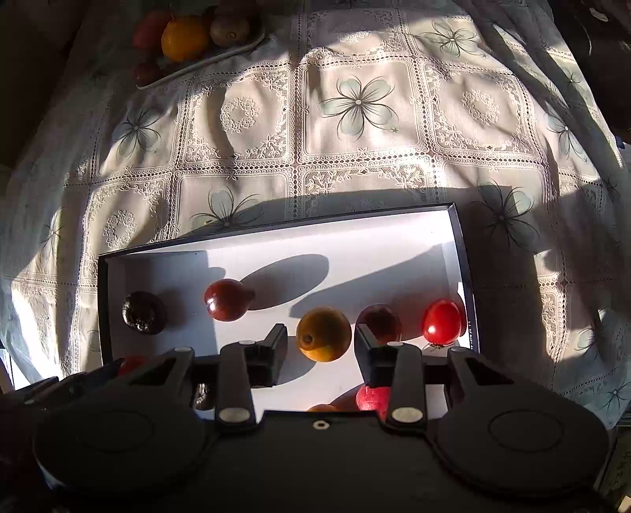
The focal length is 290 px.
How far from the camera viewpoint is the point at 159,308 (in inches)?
9.41

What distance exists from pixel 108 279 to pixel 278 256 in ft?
0.577

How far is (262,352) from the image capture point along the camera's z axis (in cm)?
10.3

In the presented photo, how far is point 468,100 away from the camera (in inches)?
9.73

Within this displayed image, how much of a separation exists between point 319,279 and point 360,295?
1.45 inches

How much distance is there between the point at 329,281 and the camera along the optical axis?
24.5cm

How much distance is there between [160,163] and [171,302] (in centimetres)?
15.4

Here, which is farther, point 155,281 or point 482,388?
point 155,281

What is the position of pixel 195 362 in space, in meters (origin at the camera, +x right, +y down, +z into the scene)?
(-0.042, 0.034, 0.087)

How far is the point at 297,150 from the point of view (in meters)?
0.281

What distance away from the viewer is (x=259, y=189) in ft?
0.929

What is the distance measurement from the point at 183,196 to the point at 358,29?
29.5 cm

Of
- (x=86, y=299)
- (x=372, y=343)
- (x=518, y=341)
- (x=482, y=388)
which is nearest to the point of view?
(x=482, y=388)

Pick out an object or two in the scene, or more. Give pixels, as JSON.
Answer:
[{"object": "lace tablecloth", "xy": [355, 157]}]

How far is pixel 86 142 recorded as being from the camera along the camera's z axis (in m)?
0.270

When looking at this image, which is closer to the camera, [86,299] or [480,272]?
[480,272]

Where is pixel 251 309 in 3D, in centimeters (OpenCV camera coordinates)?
(-6.1, 4.1, 24.6)

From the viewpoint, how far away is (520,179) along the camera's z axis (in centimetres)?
23.5
